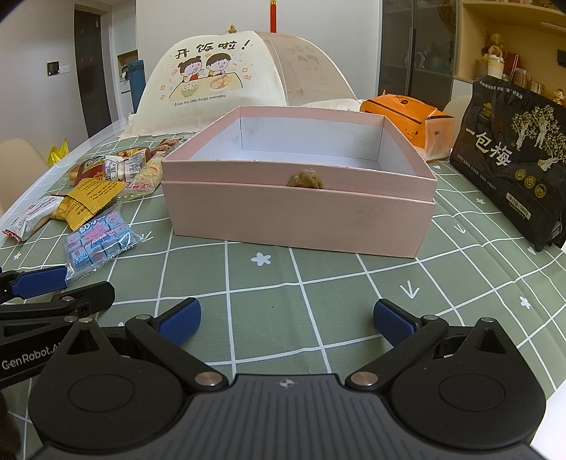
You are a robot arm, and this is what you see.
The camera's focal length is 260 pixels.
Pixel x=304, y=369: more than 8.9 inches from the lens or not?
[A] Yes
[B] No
[B] No
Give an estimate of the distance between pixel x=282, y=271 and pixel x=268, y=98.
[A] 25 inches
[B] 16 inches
[B] 16 inches
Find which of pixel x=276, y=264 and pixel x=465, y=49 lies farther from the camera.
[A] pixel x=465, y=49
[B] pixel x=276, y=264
[A] pixel x=465, y=49
